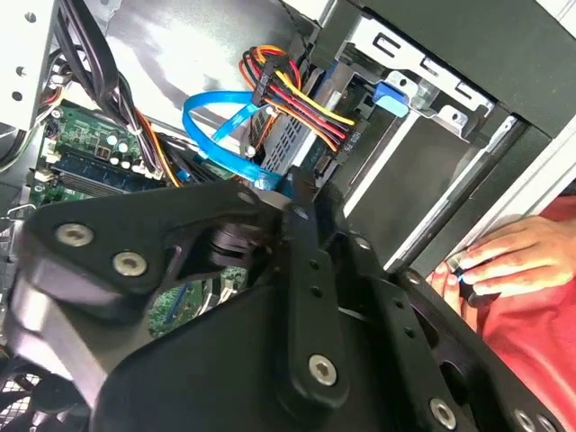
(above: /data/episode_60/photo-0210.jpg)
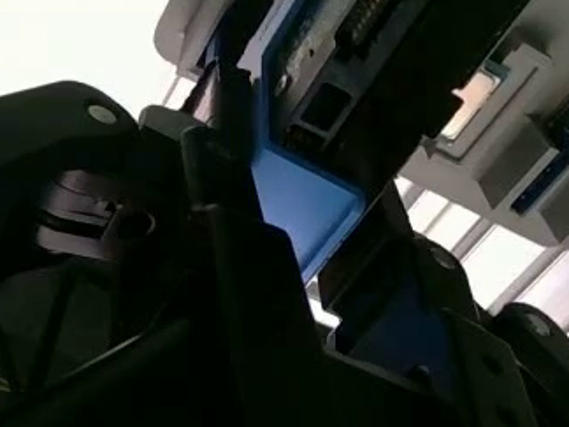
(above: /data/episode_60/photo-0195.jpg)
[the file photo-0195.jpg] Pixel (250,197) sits 11 cm from the camera.
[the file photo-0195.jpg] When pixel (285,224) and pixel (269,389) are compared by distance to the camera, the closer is pixel (269,389).
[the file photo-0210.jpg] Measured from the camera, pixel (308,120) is 17 cm away.
